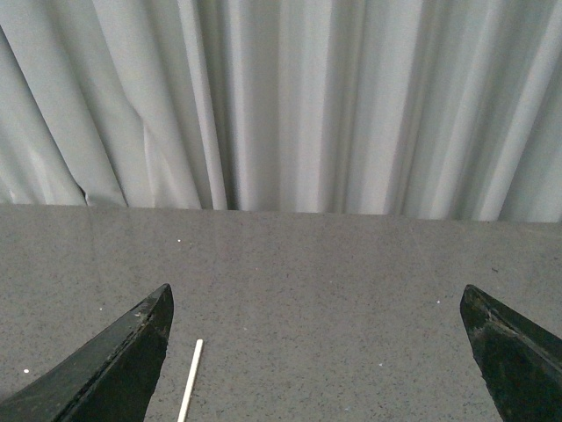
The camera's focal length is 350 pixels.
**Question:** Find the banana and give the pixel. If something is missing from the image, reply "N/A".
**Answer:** N/A

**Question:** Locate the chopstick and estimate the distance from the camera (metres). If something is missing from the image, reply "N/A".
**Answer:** 190,381, 0.382 meters

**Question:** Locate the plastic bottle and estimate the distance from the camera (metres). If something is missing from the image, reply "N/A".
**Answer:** N/A

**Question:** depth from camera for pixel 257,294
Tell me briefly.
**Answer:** It's 0.503 meters away.

